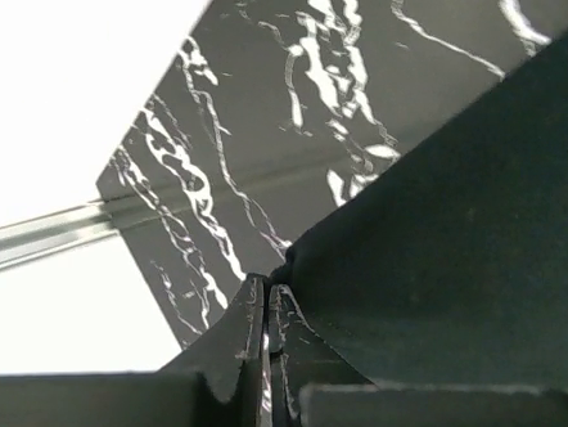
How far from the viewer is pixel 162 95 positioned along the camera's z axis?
0.347 metres

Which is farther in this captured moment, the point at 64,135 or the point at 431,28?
the point at 64,135

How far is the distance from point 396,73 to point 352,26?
3.3 cm

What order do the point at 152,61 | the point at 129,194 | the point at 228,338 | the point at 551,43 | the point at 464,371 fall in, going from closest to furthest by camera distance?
1. the point at 228,338
2. the point at 551,43
3. the point at 464,371
4. the point at 152,61
5. the point at 129,194

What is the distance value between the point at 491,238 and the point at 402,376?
88 mm

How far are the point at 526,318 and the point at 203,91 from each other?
0.735 feet

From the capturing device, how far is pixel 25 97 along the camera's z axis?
0.936 feet

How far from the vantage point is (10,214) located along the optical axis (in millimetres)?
402

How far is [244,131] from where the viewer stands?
0.305 m

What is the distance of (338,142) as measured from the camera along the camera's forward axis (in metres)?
0.263

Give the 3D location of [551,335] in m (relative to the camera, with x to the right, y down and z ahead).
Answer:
(0.116, 0.053, 0.215)

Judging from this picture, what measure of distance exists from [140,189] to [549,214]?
0.292 m

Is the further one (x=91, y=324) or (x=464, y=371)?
(x=91, y=324)

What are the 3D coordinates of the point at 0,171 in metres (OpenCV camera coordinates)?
(-0.195, -0.029, 0.339)

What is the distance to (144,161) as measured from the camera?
381 millimetres

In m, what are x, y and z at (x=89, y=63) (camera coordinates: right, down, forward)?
(-0.113, -0.087, 0.291)

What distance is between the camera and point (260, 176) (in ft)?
1.004

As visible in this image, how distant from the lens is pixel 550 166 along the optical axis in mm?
201

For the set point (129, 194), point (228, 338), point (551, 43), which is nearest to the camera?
point (228, 338)

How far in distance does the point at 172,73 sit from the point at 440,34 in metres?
0.185

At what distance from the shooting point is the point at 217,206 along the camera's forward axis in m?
0.338

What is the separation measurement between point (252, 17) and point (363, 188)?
114 mm

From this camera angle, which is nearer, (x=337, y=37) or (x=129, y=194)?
(x=337, y=37)
